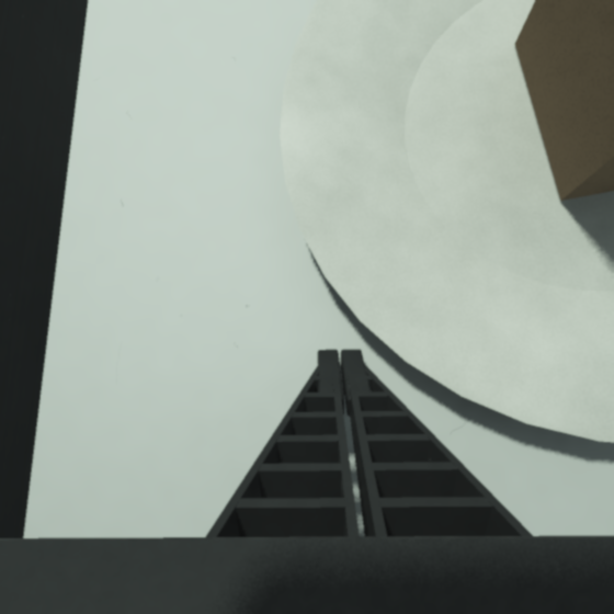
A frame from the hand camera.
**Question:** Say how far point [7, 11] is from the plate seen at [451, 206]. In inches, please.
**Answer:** 23.3 in

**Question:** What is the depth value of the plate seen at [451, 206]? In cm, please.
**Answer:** 16.0 cm

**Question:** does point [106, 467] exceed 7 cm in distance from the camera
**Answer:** Yes

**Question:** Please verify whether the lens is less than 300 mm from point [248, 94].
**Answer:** Yes

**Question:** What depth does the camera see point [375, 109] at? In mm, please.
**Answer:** 168 mm

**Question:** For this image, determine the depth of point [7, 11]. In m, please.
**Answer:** 0.432 m

